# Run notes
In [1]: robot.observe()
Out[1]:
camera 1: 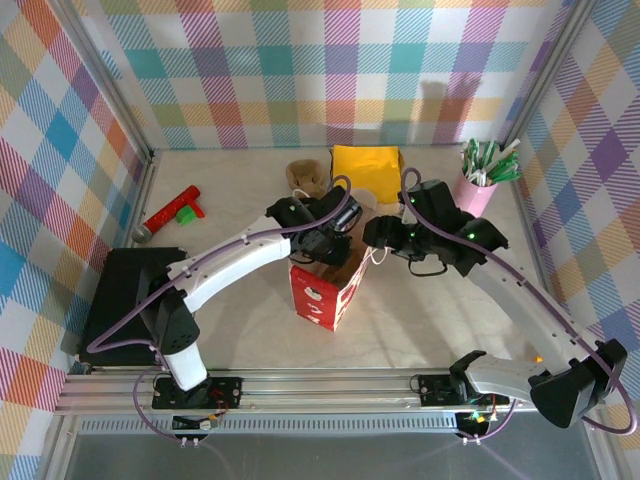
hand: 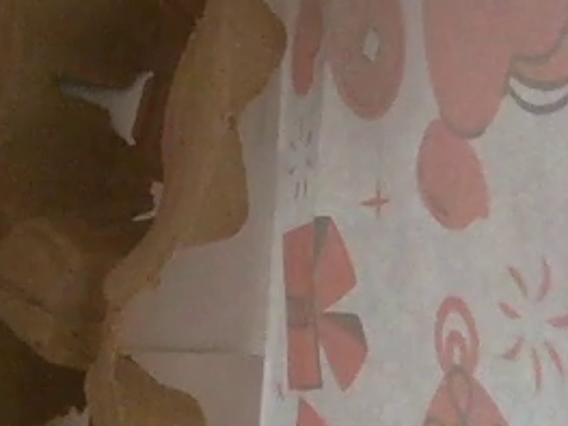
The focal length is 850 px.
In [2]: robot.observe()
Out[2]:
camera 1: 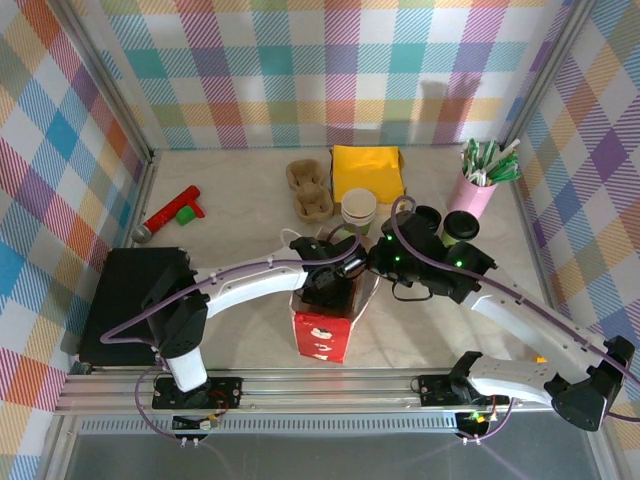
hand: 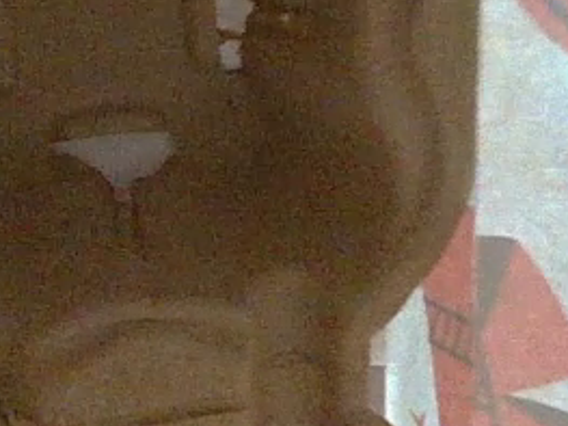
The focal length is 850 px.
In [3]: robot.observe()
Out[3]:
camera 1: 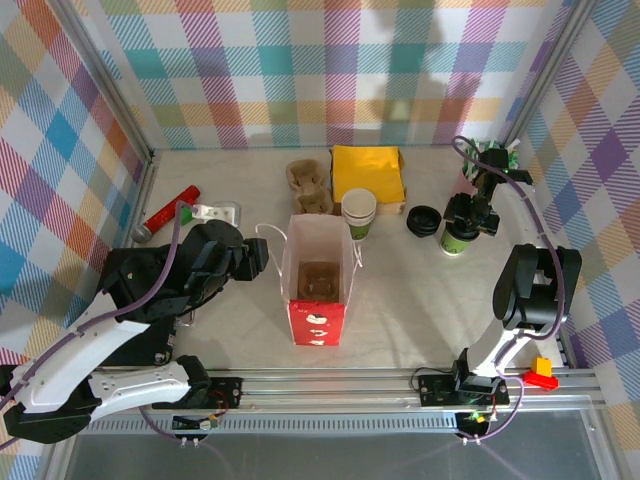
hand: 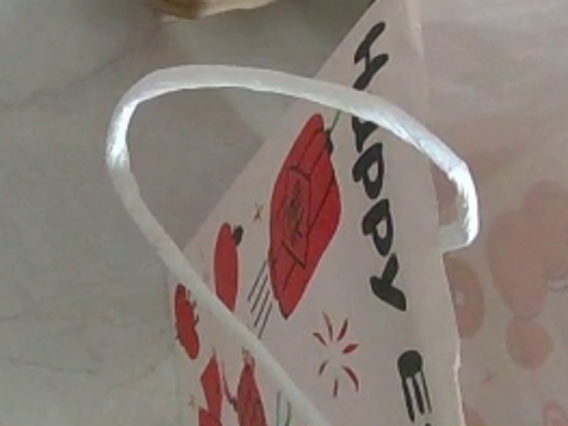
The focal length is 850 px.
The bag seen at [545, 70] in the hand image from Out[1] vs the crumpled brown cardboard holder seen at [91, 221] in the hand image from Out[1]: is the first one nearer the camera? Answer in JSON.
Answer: {"result": true}
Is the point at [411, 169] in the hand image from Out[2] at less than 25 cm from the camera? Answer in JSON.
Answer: {"result": true}
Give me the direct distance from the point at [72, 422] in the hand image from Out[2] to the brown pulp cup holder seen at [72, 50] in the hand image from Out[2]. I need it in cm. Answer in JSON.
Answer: {"result_cm": 5.2}
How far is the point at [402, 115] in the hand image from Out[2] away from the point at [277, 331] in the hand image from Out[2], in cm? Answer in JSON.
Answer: {"result_cm": 3.2}
